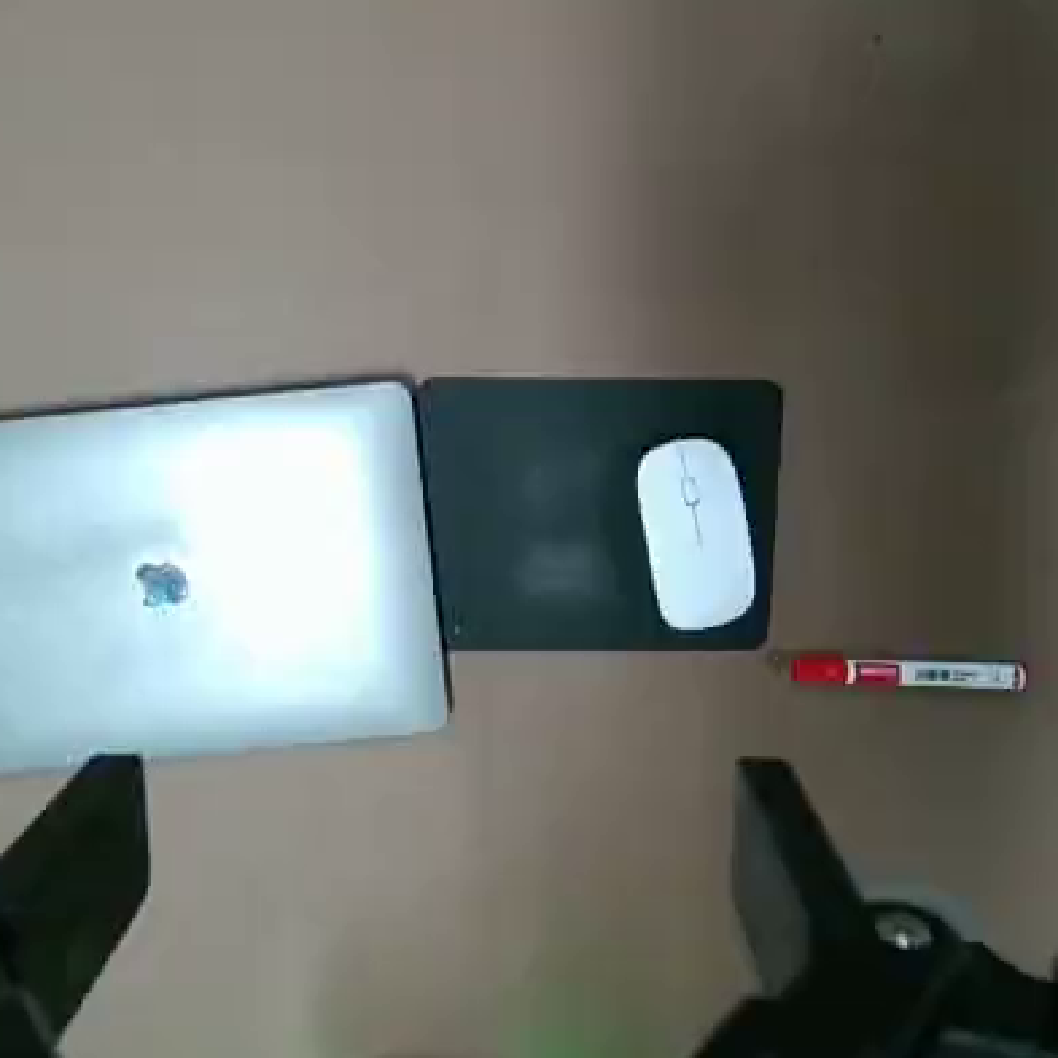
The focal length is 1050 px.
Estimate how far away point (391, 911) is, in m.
0.66
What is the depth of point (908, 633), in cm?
62.3
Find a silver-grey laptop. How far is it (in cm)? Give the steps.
Pixel: (189, 577)
Edges: (143, 407), (177, 753)
Apparent size = sqrt((177 - 143)^2 + (753 - 407)^2) = 348 px
True size: about 20.9 cm
Depth = focal length * true size / apparent size = 1050 * 20.9 / 348 = 63.1 cm
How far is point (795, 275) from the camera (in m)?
0.58
